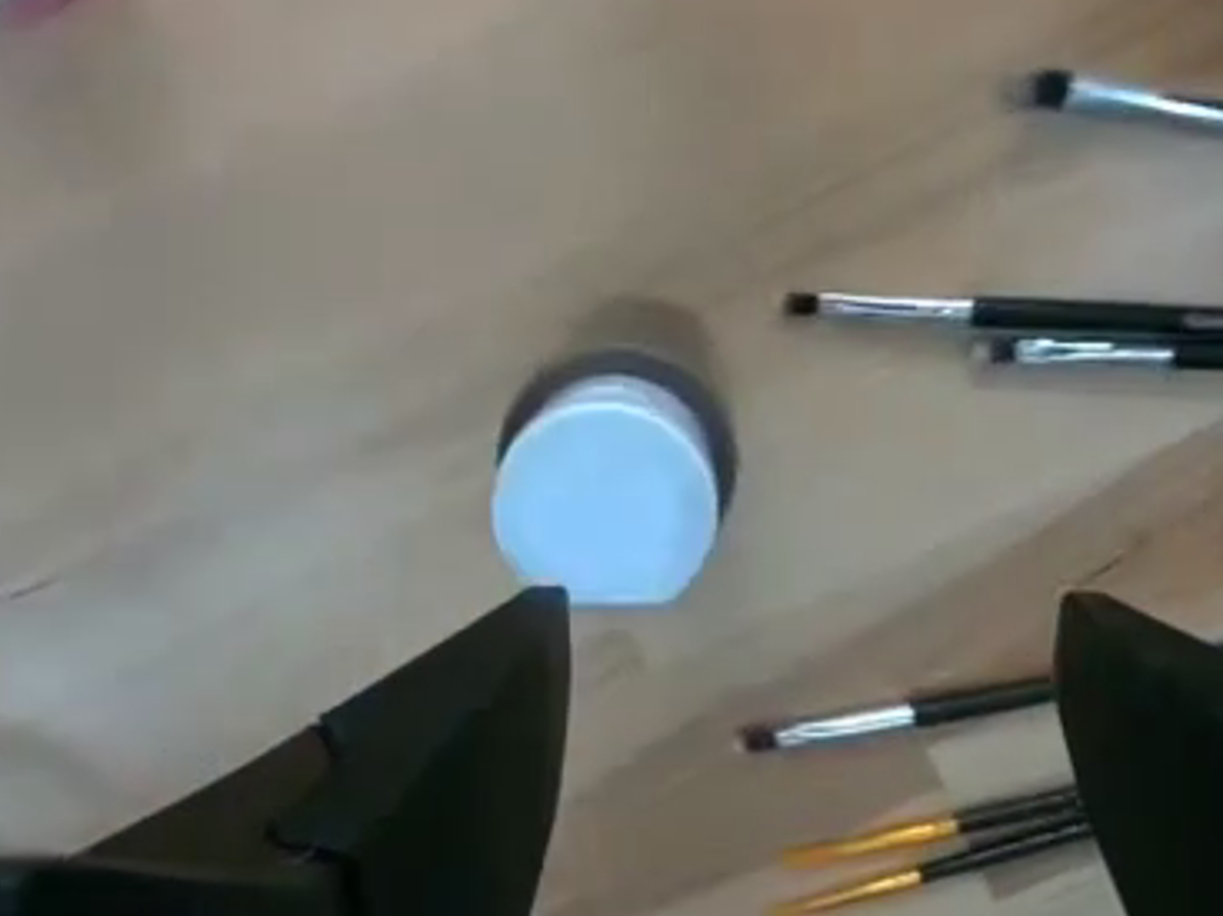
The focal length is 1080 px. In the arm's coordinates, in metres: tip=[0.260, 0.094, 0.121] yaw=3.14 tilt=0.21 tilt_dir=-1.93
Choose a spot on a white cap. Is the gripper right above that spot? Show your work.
White cap: at (604, 507)
Spot straight below the gripper: (720, 472)
Gap right in the image ≈ -0.021 m
Gap up in the image ≈ 0.011 m (as if seen from straight overhead; perspective puts the point's pixel below the landing spot)
Image right, in the arm's axes = (cos(yaw), sin(yaw)) = (cos(3.14), sin(3.14)) = (-1.000, 0.002)
Image up, in the arm's axes = (-sin(yaw), cos(yaw)) = (-0.002, -1.000)
Move = gap right × image right + gap up × image up = -0.021 × (-1.000, 0.002) + 0.011 × (-0.002, -1.000) = (0.021, -0.011) m
Goal = tip + move = (0.260, 0.094) + (0.021, -0.011) = (0.281, 0.083) m
Length of the move = √(0.021² + (-0.011)²) = 0.024 m
Lined up (within 0.02 m)? 0.024 ≥ 0.02, so no
